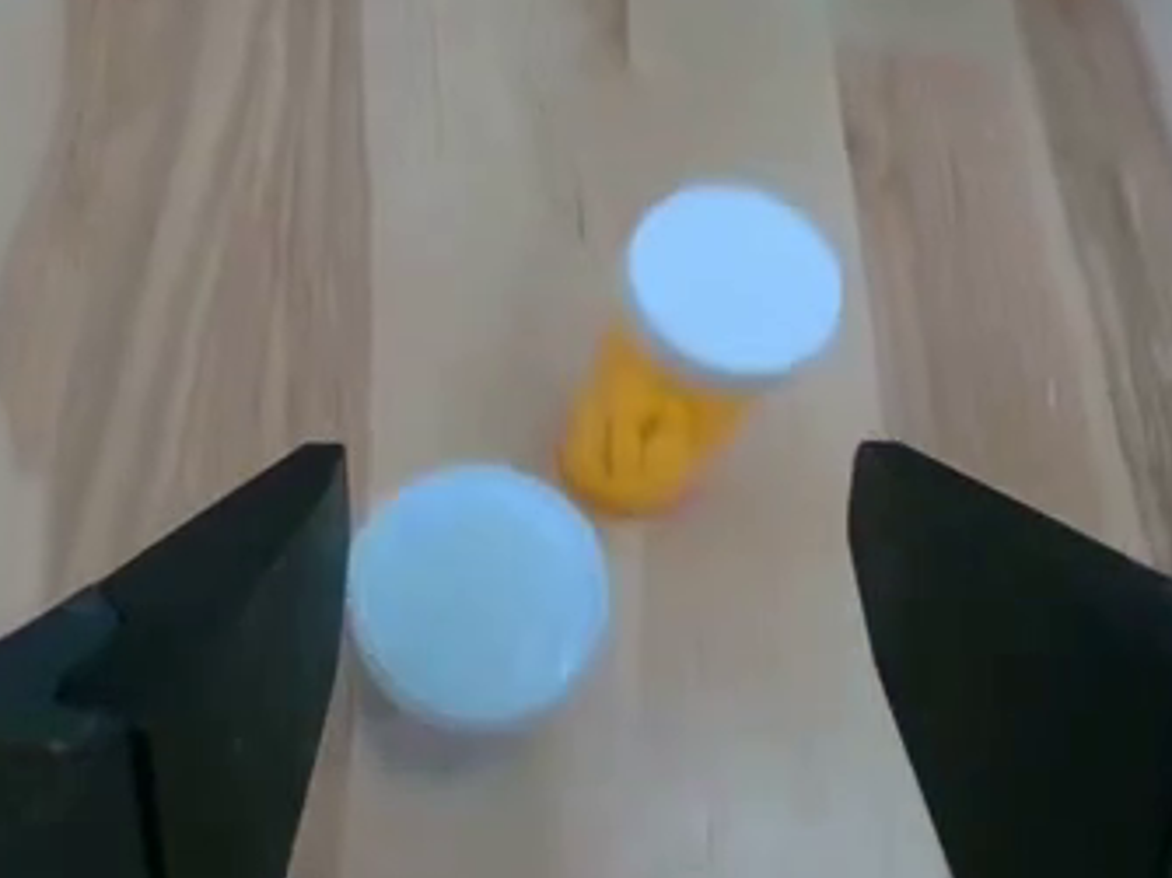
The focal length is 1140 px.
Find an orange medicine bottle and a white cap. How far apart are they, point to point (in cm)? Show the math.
Orange medicine bottle: at (729, 260), depth ≈ 13.7 cm
White cap: at (481, 575), depth ≈ 11.5 cm
Difference across the image ≈ 4.4 cm
Depth difference = 13.7 − 11.5 = 2.2 cm
Straight-line distance = √(difference across the image² + depth difference²) = √(4.4² + 2.2²) = 4.9 cm
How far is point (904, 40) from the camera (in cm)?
24.1
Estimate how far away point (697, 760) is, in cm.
16.7
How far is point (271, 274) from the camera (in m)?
0.20
